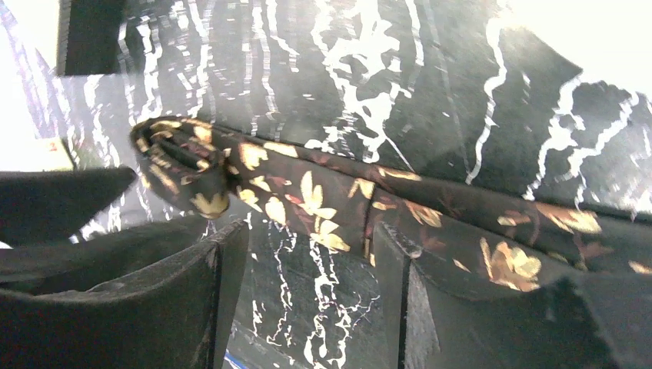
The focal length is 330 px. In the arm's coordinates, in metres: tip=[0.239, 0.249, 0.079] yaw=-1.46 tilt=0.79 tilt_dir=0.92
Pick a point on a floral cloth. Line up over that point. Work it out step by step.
Floral cloth: at (506, 236)
Spot straight below the gripper: (368, 190)
Error right in the image ≈ 0.072 m
Error up in the image ≈ -0.012 m
Image right, in the arm's axes = (cos(yaw), sin(yaw)) = (cos(-1.46), sin(-1.46)) = (0.111, -0.994)
Image up, in the arm's axes = (-sin(yaw), cos(yaw)) = (0.994, 0.111)
Move = error right * image right + error up * image up = 0.072 * (0.111, -0.994) + (-0.012) * (0.994, 0.111) = (-0.004, -0.073) m
New position = tip + move = (0.239, 0.249) + (-0.004, -0.073) = (0.235, 0.176) m
Length of the move = sqrt((-0.004)^2 + (-0.073)^2) = 0.073 m
Lined up to begin with (within 0.02 m)? 0.073 >= 0.02, so no
